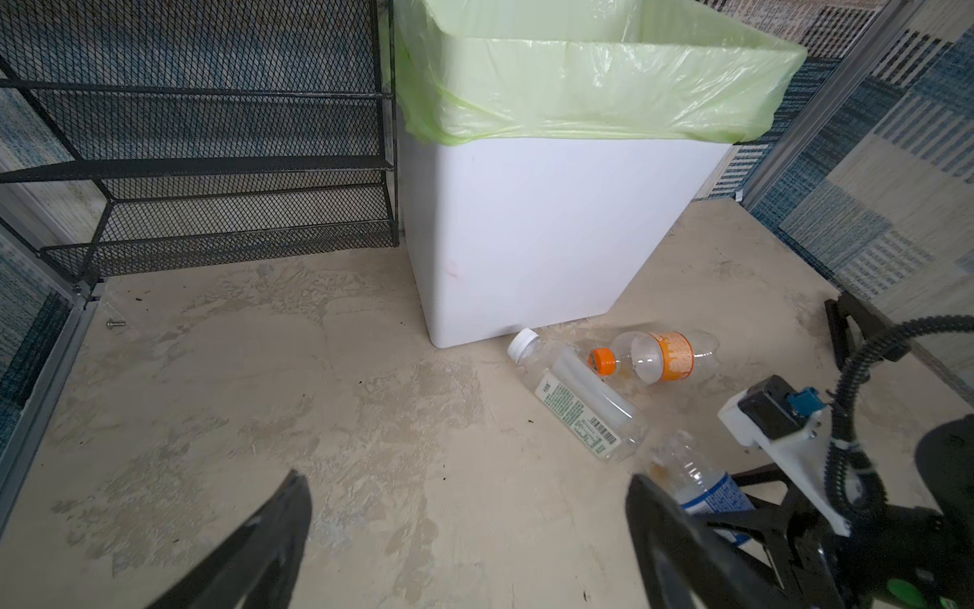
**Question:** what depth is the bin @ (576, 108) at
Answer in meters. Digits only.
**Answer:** 0.227

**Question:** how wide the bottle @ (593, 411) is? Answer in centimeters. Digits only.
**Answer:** 6.5

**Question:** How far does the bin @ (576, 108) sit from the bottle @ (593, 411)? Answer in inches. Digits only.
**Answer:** 10.2

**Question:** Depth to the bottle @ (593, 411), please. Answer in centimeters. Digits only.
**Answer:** 34.3

